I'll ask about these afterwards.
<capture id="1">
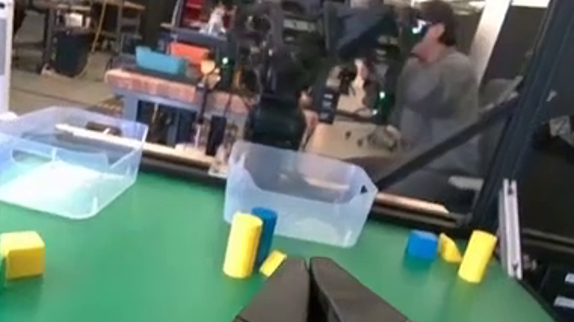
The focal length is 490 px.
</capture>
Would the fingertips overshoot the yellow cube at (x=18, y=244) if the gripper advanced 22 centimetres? No.
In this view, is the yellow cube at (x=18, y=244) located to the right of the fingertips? No.
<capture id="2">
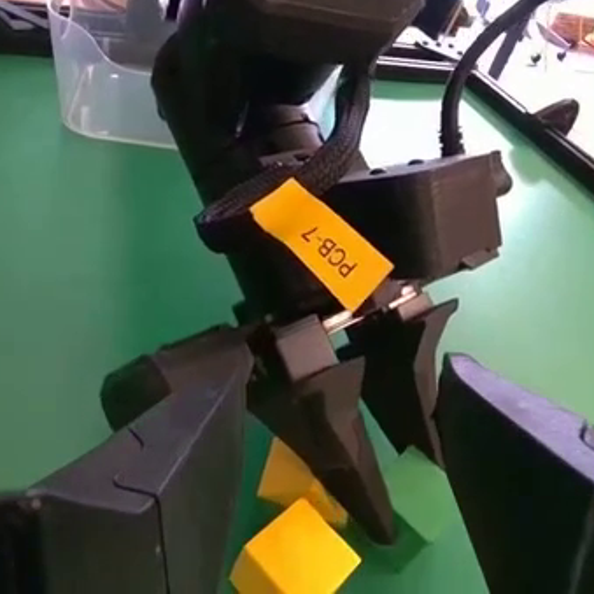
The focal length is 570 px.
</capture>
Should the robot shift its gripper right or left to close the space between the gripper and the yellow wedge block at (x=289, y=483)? left
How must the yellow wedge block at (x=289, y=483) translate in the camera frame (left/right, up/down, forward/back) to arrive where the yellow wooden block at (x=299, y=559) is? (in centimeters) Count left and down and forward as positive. (-0.3, 1.2, -3.8)
